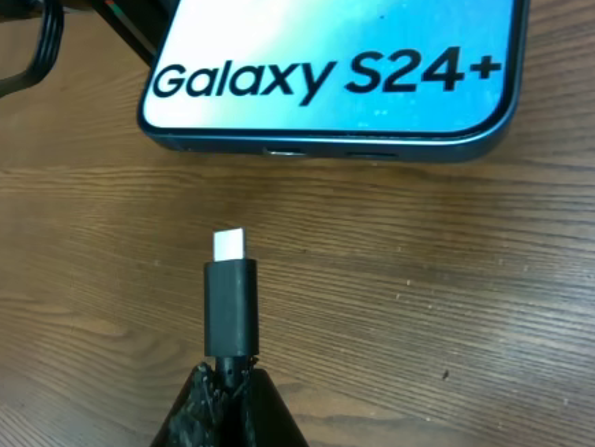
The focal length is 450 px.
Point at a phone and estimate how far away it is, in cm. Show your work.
Location: (329, 69)
Edge pixels: (151, 71), (520, 71)
Size in pixels = 520 − 151 = 369 px
Actual size ≈ 7.4 cm
Depth = focal length × actual size ÷ size in pixels = 450 × 7.4 ÷ 369 = 9.0 cm
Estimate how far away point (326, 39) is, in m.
0.086
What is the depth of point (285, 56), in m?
0.089
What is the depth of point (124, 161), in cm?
48.8
